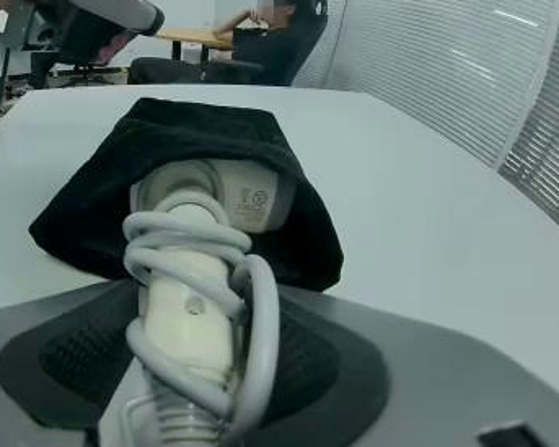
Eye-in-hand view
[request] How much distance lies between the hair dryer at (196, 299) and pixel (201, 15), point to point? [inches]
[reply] Around 141.6 inches
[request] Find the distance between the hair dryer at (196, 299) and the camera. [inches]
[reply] Around 3.5 inches
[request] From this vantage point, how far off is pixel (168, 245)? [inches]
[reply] Around 3.8 inches
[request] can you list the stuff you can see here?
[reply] a white hair dryer with its cord wrapped around it, a black fabric bag, a white table, a robot arm, a wooden table, a person sitting in a chair and window blinds.
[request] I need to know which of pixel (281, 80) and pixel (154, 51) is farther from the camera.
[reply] Pixel (154, 51)
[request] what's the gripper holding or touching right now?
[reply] the cord-wrapped handle of a white hair dryer
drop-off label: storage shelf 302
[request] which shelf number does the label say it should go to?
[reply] shelf 302
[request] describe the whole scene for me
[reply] a white hair dryer with its cord wound around the handle is partly inside a black fabric bag on a white table, with dark gripper pads in the foreground. behind it, someone is sitting in a dark chair near a wooden table, and part of a robot arm shows at the top left. blinds run along the right side of the room.
